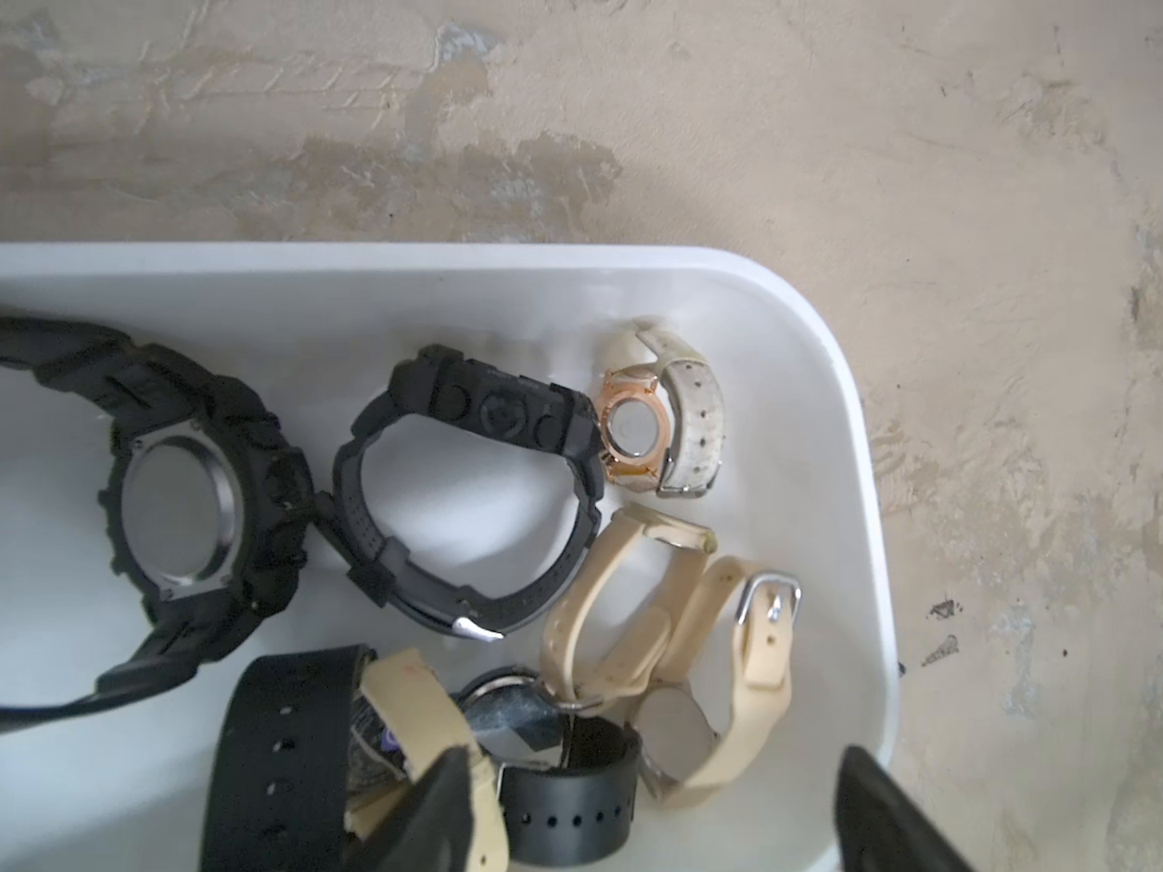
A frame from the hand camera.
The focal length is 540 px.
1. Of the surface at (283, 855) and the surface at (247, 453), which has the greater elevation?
The surface at (283, 855).
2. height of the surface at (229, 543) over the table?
3.4 cm.
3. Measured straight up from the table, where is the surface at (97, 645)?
0.0 cm.
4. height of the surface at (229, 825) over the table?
6.9 cm.
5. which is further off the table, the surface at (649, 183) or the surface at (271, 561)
The surface at (271, 561).
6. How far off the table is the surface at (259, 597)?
3.7 cm.
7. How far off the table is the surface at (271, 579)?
3.5 cm.
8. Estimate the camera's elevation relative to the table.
18.7 cm.
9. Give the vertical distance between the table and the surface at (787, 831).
5.5 cm.
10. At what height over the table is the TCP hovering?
9.6 cm.
